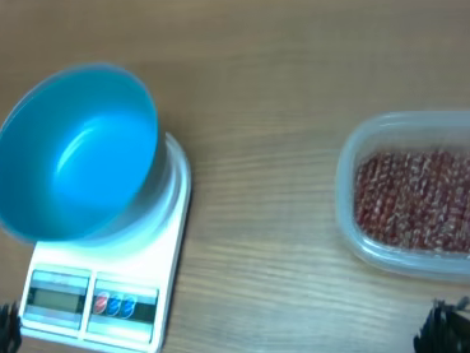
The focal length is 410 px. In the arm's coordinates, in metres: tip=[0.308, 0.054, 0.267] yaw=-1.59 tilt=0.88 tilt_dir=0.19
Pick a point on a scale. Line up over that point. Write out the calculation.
Scale: pixel (97, 289)
Spot straight below the gripper: (304, 351)
Offset right in the image ~ -0.187 m
Offset up in the image ~ 0.052 m
Image right, in the arm's axes = (cos(yaw), sin(yaw)) = (cos(-1.59), sin(-1.59)) = (-0.019, -1.000)
Image up, in the arm's axes = (-sin(yaw), cos(yaw)) = (1.000, -0.019)
Move = offset right * image right + offset up * image up = -0.187 * (-0.019, -1.000) + 0.052 * (1.000, -0.019) = (0.056, 0.186) m
New position = tip + move = (0.308, 0.054) + (0.056, 0.186) = (0.364, 0.240) m
Distance to move = sqrt(0.056**2 + 0.186**2) = 0.194 m
Already lined up (within 0.02 m)? 0.194 >= 0.02, so no
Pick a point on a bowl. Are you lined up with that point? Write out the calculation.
Bowl: pixel (400, 130)
Spot straight below the gripper: (304, 351)
Offset right in the image ~ 0.091 m
Offset up in the image ~ 0.157 m
Image right, in the arm's axes = (cos(yaw), sin(yaw)) = (cos(-1.59), sin(-1.59)) = (-0.019, -1.000)
Image up, in the arm's axes = (-sin(yaw), cos(yaw)) = (1.000, -0.019)
Move = offset right * image right + offset up * image up = 0.091 * (-0.019, -1.000) + 0.157 * (1.000, -0.019) = (0.155, -0.094) m
New position = tip + move = (0.308, 0.054) + (0.155, -0.094) = (0.463, -0.040) m
Distance to move = sqrt(0.155**2 + (-0.094)**2) = 0.181 m
Lined up (within 0.02 m)? 0.181 >= 0.02, so no
